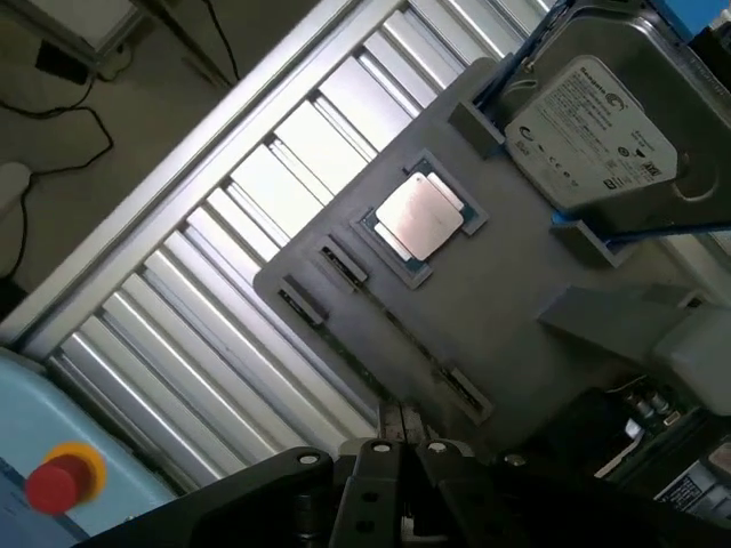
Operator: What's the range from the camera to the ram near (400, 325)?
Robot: 29 cm.
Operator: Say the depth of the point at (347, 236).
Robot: 28 cm.
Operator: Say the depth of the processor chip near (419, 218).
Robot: 27 cm.
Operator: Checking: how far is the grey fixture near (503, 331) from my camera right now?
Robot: 28 cm.
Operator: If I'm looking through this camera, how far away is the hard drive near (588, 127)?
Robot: 19 cm.
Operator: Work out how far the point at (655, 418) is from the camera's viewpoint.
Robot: 22 cm.
